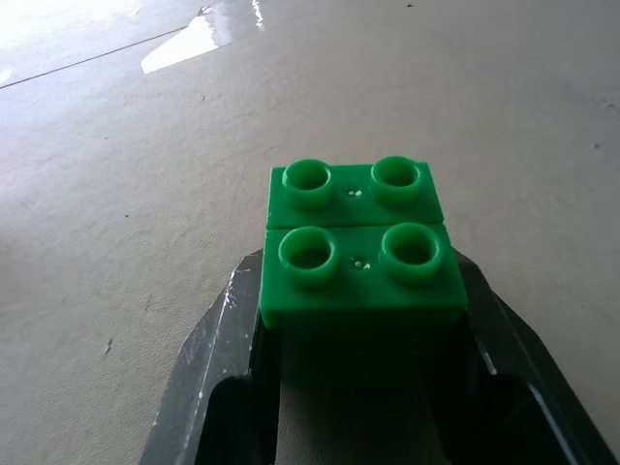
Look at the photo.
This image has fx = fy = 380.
**Which is the far one, the spot at pixel (387, 138) or the spot at pixel (87, 385)?**
That's the spot at pixel (387, 138).

**Say the depth of the spot at pixel (46, 324).**
That's 101 mm.

**How far does the spot at pixel (389, 327) lie from the point of view of this shot?**
I'd estimate 66 mm.

**The spot at pixel (55, 126) and the spot at pixel (108, 240): which of them is farther from the lens?**
The spot at pixel (55, 126) is deeper.

